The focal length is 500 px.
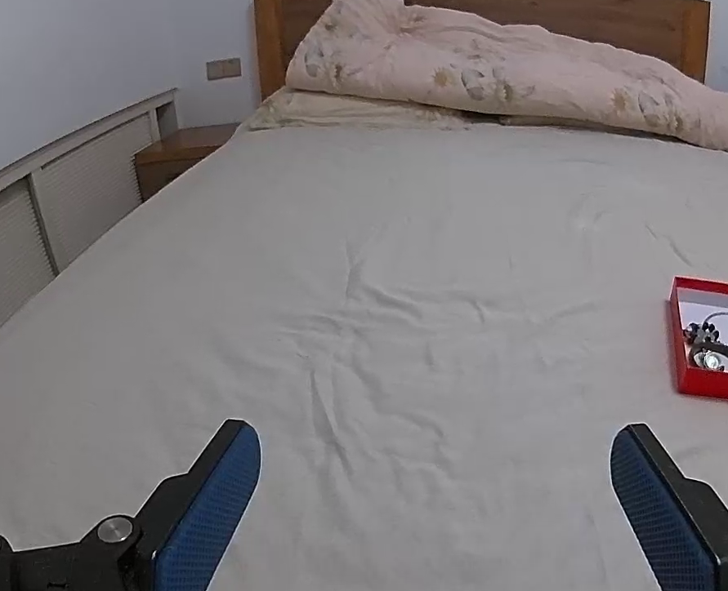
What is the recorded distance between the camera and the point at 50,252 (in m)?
1.45

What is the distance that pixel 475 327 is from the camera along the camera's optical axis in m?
0.60

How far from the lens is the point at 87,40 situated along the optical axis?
1423 millimetres

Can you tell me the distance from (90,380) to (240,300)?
0.24 m

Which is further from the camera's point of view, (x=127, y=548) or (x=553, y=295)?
(x=553, y=295)

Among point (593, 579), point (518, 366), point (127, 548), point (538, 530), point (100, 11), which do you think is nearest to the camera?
point (127, 548)

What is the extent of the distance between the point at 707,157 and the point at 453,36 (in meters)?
0.94

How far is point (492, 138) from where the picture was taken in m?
1.36

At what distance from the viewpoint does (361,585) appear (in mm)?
337

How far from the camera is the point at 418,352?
573 millimetres

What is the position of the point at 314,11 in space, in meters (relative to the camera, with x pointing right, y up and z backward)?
(-0.226, 1.113, -1.762)

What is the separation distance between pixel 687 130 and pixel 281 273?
132.7cm

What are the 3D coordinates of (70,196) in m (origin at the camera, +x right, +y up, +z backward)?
(-1.034, 0.334, -1.520)

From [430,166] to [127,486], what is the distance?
965 millimetres

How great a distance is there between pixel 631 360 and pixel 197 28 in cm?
214.2

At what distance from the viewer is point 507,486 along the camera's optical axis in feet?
1.32

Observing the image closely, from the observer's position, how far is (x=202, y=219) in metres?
0.99

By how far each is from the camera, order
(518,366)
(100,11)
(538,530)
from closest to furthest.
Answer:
(538,530) → (518,366) → (100,11)

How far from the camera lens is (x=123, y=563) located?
71 mm

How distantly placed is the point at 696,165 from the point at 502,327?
0.99m

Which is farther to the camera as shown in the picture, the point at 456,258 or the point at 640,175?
the point at 640,175

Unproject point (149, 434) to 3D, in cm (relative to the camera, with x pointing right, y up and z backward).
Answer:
(-23.3, -14.6, -49.0)

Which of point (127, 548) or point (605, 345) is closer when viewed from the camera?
point (127, 548)
